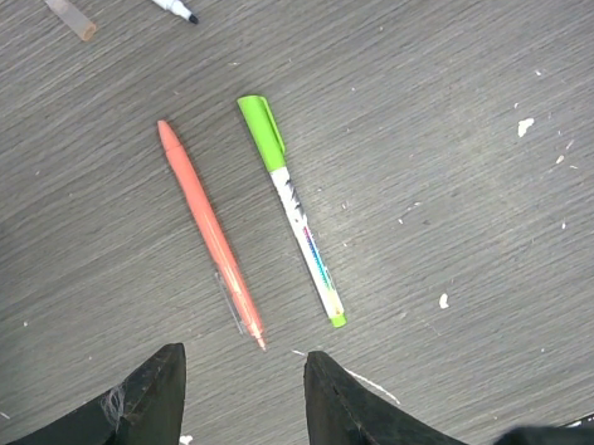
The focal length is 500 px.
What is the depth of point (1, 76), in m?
0.268
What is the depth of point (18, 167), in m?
0.282
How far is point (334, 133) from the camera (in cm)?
27.3
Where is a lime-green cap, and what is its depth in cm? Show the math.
Pixel: (256, 111)
Edges: (249, 95), (280, 167)
Apparent span = sqrt((280 - 249)^2 + (167 - 95)^2) = 78 px
True span ≈ 4.1 cm
Distance from the camera = focal length * true span / apparent span = 500 * 4.1 / 78 = 26.3 cm
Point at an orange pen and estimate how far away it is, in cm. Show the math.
Pixel: (175, 153)
Edges: (161, 121), (264, 349)
Apparent span = sqrt((264 - 161)^2 + (349 - 121)^2) = 250 px
True span ≈ 14.4 cm
Distance from the camera = focal length * true span / apparent span = 500 * 14.4 / 250 = 28.8 cm
